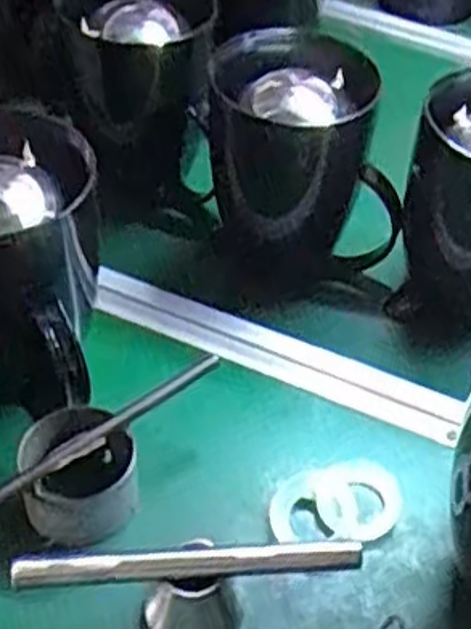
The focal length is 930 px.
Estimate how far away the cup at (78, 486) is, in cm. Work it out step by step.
Opposite edges: (77, 406), (77, 548)
Physical size ≈ 9.3 cm
Size in the image = 548 - 406 = 142 px
Depth = focal length * physical size / size in the image = 930 * 9.3 / 142 = 60.9 cm
